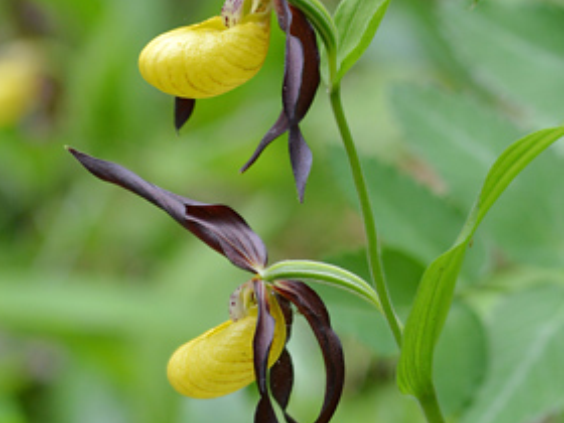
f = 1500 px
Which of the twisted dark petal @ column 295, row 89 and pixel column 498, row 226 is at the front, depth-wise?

the twisted dark petal @ column 295, row 89

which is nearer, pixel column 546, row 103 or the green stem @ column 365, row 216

the green stem @ column 365, row 216

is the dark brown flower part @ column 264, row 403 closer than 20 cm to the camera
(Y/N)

N

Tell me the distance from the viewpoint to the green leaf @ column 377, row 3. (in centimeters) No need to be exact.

28 cm

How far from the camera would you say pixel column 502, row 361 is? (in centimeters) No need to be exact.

36 cm

